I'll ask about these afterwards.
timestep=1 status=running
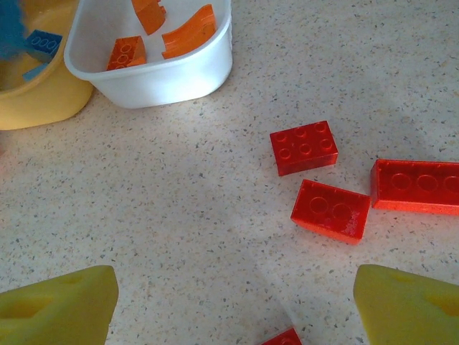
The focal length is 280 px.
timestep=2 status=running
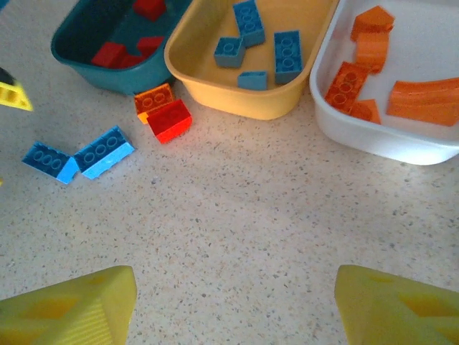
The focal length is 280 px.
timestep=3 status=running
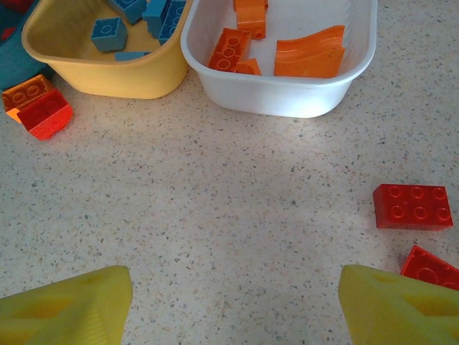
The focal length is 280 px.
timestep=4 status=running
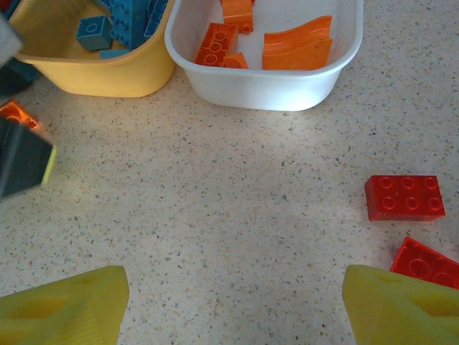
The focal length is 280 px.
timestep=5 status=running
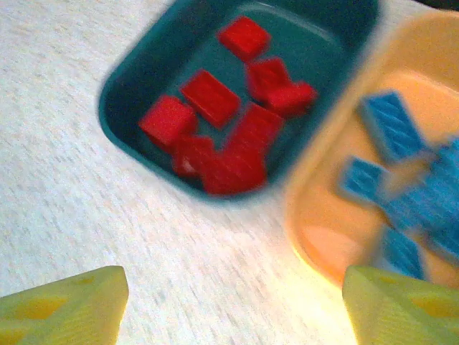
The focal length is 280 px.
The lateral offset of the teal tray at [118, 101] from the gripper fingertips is 3.8 inches to the left.
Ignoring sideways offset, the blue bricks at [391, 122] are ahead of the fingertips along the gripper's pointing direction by 6.8 inches.
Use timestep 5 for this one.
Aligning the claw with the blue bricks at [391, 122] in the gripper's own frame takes 5.5 inches to the right and 0.2 inches up.
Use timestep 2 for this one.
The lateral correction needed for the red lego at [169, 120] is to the left.
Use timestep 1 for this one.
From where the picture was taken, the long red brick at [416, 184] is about 7.4 inches away.
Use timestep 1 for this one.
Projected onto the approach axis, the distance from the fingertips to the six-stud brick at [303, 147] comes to 5.4 inches.
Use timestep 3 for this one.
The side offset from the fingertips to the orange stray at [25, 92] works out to 9.1 inches to the left.
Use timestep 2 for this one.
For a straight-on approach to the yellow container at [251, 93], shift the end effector 0.7 inches to the right and 0.9 inches up.
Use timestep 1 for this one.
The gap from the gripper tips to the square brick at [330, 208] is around 4.8 inches.
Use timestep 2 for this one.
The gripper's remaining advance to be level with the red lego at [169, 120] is 10.0 inches.
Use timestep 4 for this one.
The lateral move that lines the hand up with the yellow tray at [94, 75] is 5.1 inches to the left.
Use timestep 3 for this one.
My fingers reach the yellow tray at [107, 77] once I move 4.7 inches to the left, 1.5 inches up and 8.2 inches forward.
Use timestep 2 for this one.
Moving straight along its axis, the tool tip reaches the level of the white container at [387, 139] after 6.4 inches.
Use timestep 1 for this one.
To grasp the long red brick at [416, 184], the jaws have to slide right.
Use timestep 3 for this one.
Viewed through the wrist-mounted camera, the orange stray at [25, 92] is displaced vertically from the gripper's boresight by 0.7 inches up.
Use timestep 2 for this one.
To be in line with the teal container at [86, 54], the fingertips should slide 8.2 inches to the left.
